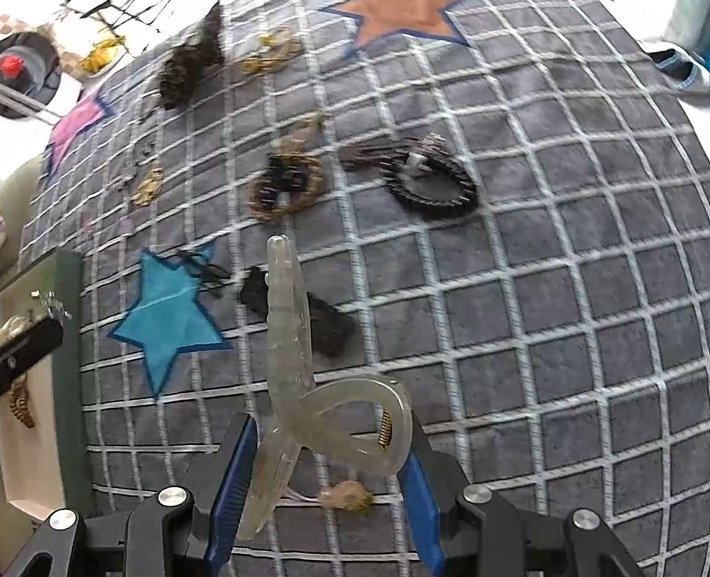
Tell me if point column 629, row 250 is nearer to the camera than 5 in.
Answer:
No.
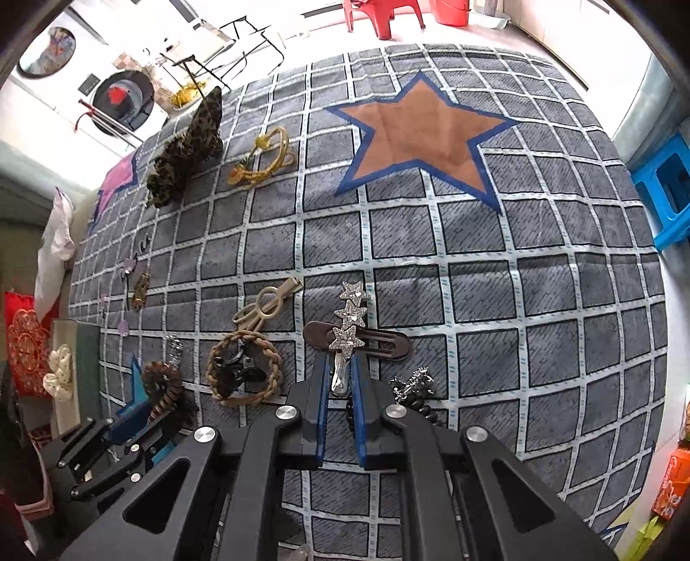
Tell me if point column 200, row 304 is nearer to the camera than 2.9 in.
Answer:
No.
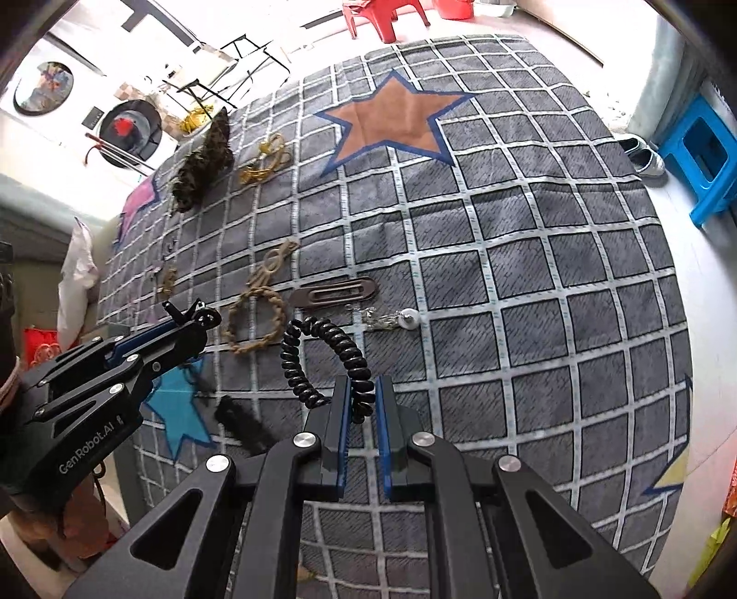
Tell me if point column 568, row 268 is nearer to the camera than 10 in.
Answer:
Yes.
